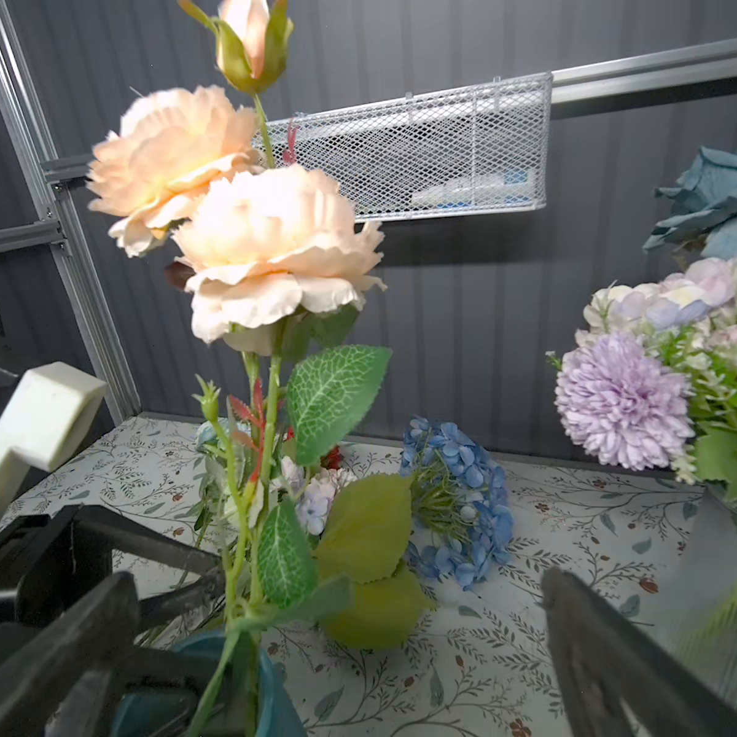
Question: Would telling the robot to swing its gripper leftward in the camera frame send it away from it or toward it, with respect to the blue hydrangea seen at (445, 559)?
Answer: Away from it.

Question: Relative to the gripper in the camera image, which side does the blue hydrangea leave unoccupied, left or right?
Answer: Left.

